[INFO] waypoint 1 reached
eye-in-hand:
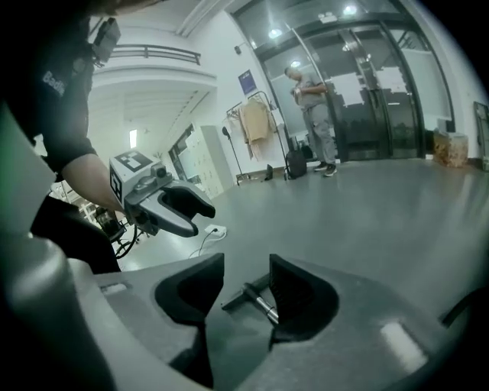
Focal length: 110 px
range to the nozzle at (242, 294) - 1.4 ft
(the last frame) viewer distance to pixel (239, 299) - 1.3 ft
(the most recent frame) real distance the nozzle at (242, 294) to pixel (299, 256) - 1.1 ft
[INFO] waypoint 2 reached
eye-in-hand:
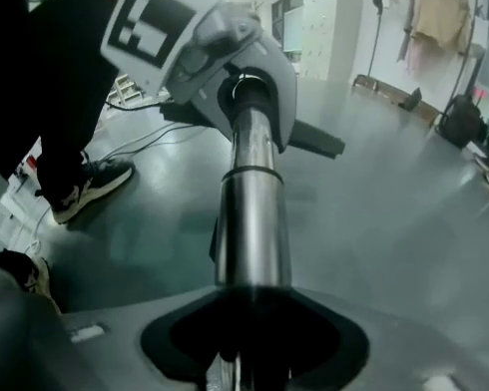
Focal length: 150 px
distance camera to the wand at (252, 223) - 0.3 ft
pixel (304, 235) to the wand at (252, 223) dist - 0.6 ft
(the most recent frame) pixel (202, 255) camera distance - 0.7 ft
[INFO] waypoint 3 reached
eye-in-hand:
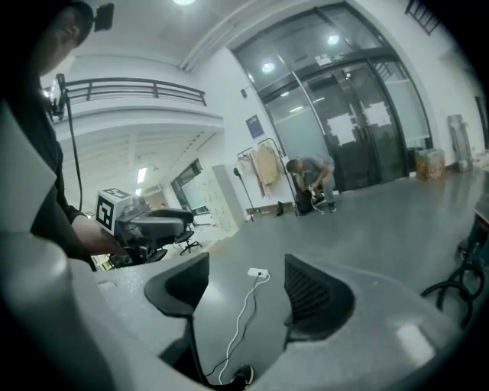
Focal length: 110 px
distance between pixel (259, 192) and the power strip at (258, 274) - 6.2 ft
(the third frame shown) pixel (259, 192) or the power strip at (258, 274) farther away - pixel (259, 192)
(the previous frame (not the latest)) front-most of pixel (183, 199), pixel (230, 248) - pixel (230, 248)
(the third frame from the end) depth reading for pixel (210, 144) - 8.0 ft
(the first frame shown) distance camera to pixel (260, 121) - 5.5 ft
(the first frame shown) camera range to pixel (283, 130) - 6.4 ft
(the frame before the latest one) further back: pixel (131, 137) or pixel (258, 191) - pixel (131, 137)
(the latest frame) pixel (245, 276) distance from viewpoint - 3.7 ft
